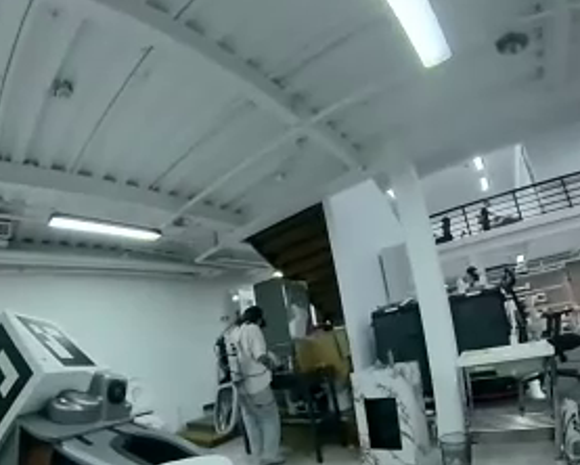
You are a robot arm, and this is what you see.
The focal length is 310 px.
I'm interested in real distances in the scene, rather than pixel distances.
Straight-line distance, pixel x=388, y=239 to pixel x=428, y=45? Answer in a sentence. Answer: Pixel x=388, y=239 and pixel x=428, y=45 sit about 3.38 metres from each other.
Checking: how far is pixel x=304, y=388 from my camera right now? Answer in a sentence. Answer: From the viewpoint of this photo, pixel x=304, y=388 is 2.65 metres away.
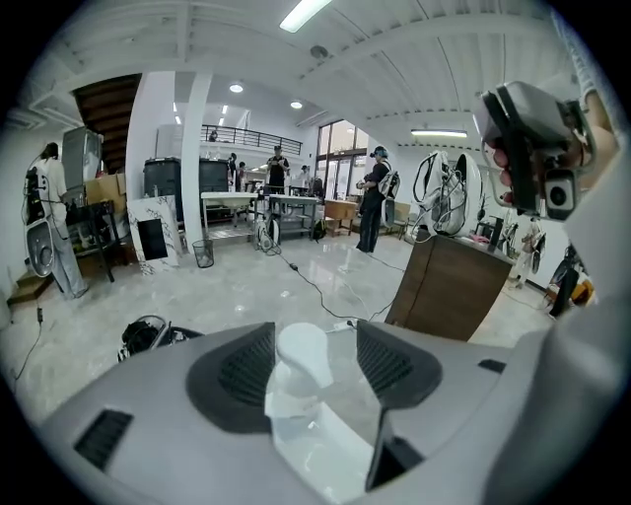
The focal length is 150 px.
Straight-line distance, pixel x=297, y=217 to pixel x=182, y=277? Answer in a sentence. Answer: Pixel x=297, y=217 and pixel x=182, y=277 sit about 2.02 metres from each other.
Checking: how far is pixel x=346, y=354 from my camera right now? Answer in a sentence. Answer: From the viewpoint of this photo, pixel x=346, y=354 is 0.79 metres away.
